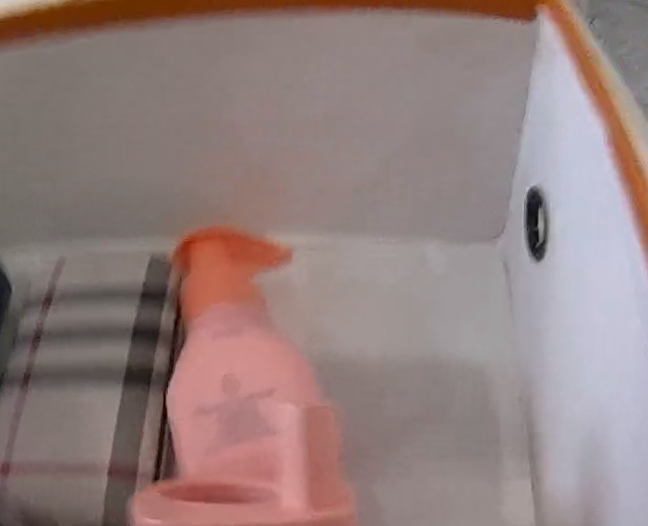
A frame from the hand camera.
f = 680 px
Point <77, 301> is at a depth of nine inches.
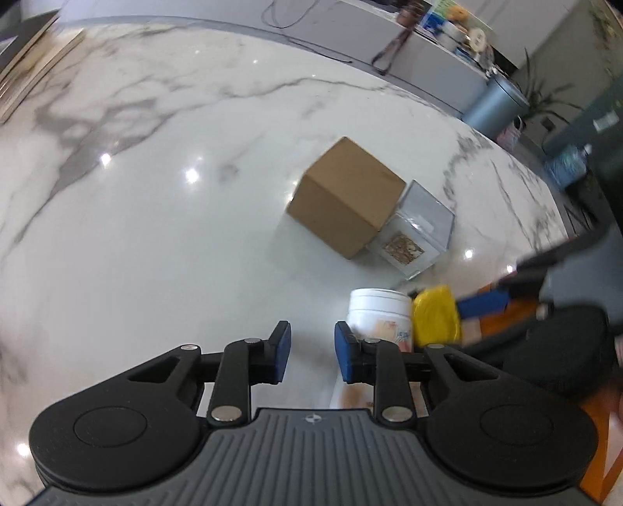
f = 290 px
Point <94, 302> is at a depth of five inches.
